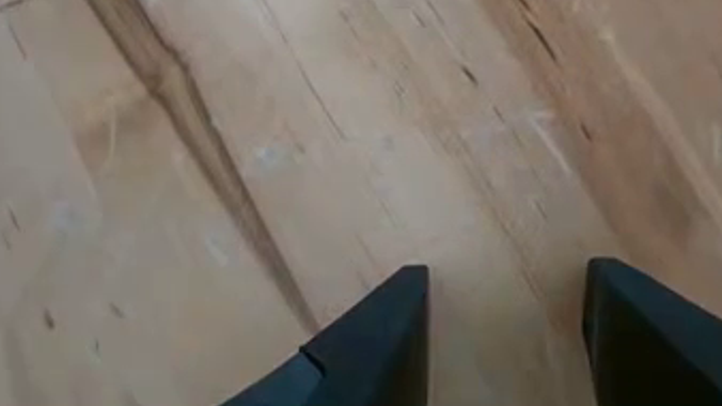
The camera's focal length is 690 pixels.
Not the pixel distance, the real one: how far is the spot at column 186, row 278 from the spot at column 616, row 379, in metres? 0.070 metres
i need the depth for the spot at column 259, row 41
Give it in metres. 0.123 metres
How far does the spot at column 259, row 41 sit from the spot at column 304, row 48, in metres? 0.008 metres
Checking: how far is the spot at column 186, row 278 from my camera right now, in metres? 0.119 metres
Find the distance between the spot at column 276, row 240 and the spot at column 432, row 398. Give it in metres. 0.036 metres
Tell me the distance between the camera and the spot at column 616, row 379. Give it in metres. 0.090 metres
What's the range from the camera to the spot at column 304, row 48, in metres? 0.121 metres
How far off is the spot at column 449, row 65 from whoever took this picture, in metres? 0.115 metres
